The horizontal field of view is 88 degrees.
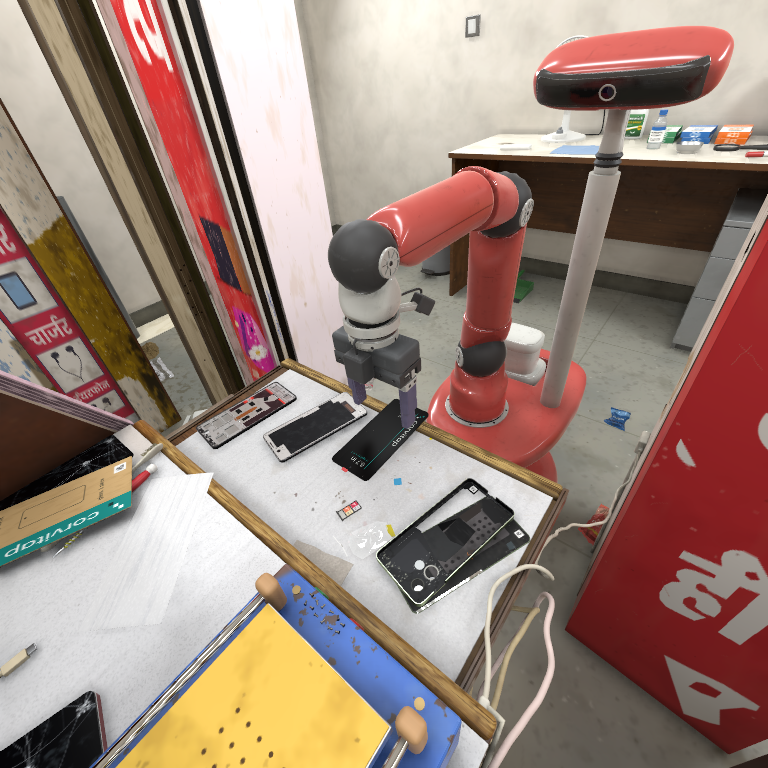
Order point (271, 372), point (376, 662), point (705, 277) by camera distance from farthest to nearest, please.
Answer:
point (705, 277)
point (271, 372)
point (376, 662)

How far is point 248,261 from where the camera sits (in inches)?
47.59

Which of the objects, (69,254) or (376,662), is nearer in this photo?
(376,662)

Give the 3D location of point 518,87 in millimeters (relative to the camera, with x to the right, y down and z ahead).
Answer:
(732, -1614, 2145)

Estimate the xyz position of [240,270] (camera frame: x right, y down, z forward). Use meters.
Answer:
(-0.439, -0.347, 1.205)

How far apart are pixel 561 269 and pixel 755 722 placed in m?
2.29

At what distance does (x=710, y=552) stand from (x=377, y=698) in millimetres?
614

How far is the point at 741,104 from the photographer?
168.1 centimetres

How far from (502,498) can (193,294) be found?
1151 mm

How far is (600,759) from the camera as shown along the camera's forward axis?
2.714ft

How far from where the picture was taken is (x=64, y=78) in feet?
2.88

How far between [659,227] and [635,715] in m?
2.14

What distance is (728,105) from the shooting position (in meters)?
1.71

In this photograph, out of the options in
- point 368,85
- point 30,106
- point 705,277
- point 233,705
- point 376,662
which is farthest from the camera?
point 368,85

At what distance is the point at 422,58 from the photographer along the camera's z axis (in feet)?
7.77

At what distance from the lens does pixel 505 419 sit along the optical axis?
3.337 feet

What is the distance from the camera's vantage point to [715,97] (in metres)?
1.72

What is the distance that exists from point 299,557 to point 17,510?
0.38 metres

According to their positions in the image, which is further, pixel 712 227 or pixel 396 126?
pixel 396 126

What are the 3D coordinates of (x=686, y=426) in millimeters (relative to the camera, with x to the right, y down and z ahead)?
(412, 58, 537)

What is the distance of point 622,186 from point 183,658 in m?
2.57

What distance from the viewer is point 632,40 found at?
563mm

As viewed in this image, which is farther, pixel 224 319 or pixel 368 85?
pixel 368 85
